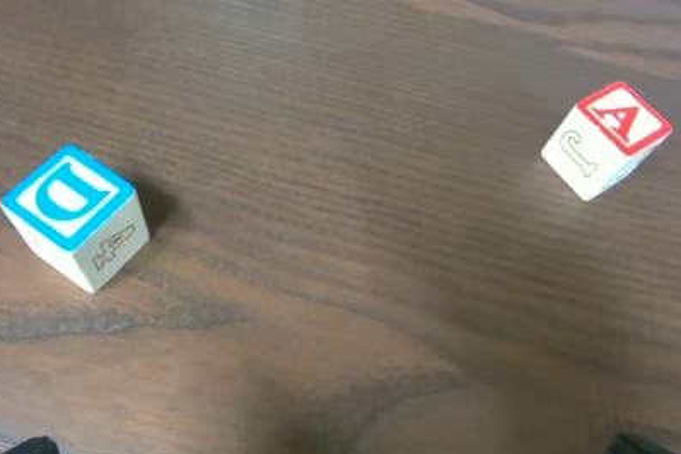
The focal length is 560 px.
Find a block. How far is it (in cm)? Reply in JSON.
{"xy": [74, 210], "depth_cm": 16.6}
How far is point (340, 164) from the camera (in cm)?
22.2
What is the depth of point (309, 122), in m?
0.230
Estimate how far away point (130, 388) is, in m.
0.174
